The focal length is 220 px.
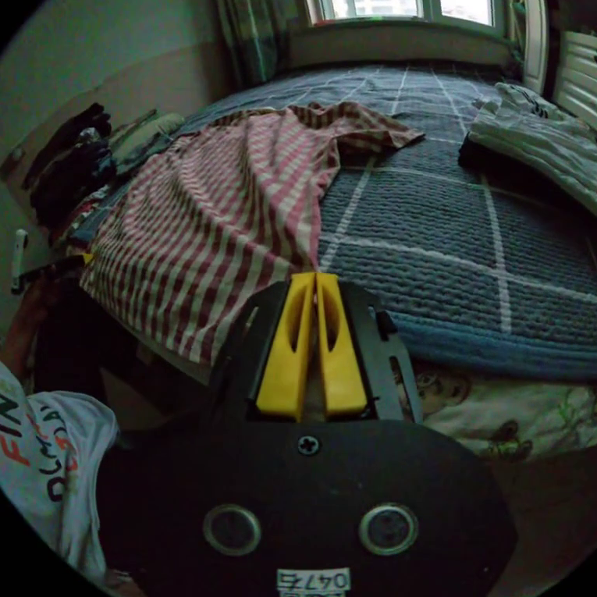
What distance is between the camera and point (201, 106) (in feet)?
5.103

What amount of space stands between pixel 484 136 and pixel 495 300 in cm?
36.1

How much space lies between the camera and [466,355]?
0.181 meters

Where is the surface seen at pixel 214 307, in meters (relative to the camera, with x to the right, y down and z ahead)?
(-0.112, 0.013, 0.285)

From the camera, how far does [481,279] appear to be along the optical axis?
0.709ft

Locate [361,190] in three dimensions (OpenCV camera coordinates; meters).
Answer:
(0.111, -0.194, 0.352)

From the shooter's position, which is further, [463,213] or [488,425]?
[463,213]

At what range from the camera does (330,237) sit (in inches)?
12.17

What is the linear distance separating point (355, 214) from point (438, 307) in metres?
0.193

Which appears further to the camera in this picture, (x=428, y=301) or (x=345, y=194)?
(x=345, y=194)

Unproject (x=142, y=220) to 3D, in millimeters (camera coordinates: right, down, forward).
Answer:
(-410, -189, 469)

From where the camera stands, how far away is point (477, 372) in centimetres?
17.9

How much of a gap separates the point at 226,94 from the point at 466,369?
287.1 centimetres

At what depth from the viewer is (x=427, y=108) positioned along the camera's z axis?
20.28 inches

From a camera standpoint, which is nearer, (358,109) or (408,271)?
(408,271)

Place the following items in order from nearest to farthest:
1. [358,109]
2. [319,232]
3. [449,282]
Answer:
[449,282] → [319,232] → [358,109]

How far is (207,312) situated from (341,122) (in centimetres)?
60.1

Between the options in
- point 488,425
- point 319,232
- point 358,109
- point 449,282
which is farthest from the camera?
point 358,109

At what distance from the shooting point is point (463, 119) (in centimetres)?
43.2

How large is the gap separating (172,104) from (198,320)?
228.0 centimetres

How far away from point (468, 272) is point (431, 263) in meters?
0.052

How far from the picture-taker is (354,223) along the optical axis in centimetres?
31.4

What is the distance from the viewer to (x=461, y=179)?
309 mm
